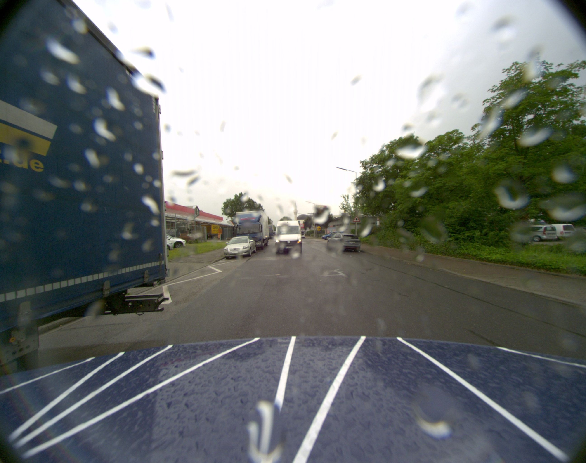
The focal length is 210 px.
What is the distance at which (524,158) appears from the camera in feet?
31.2

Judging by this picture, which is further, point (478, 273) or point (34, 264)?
point (478, 273)

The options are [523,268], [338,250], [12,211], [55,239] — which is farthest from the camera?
[338,250]

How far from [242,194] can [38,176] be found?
48585 millimetres

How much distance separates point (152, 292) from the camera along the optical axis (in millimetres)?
2803

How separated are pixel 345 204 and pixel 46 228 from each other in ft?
143

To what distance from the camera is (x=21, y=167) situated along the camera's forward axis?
150cm

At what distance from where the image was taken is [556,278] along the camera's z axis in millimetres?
6528

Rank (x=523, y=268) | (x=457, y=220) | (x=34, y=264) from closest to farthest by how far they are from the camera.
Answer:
1. (x=34, y=264)
2. (x=523, y=268)
3. (x=457, y=220)

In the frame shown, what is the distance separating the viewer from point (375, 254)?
14.6 meters

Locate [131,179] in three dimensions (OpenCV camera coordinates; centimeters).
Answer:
(-201, -67, 254)

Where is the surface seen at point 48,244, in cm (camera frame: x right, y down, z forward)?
(-195, 8, 163)

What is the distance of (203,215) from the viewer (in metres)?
70.2

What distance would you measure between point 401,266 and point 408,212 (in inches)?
269

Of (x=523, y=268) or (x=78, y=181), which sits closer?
(x=78, y=181)

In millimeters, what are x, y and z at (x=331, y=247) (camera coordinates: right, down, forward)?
(3402, 1250, 18888)

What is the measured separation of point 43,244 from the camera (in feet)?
5.24

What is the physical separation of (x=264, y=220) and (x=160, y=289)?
17712mm

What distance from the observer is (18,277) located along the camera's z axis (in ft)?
4.76

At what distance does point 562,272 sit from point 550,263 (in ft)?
2.39

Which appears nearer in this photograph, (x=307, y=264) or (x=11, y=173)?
(x=11, y=173)

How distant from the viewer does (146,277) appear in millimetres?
2726

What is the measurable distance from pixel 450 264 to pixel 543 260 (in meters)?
2.99
